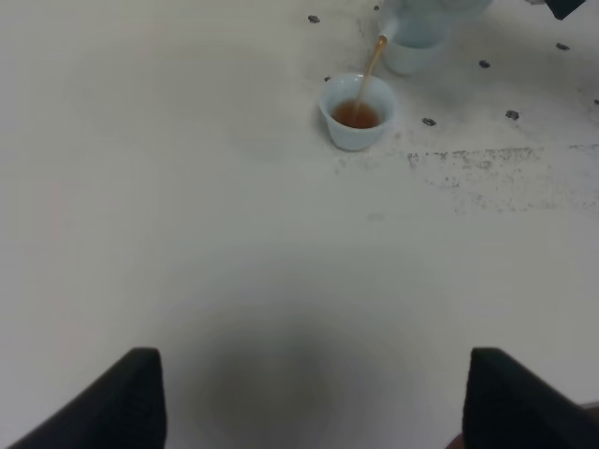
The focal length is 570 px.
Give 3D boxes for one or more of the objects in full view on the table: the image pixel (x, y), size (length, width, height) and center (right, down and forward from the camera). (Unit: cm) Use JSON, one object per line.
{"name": "white cup", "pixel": [378, 95], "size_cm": [5.2, 4.7, 4.0], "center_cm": [4.1, -7.7, 41.7]}

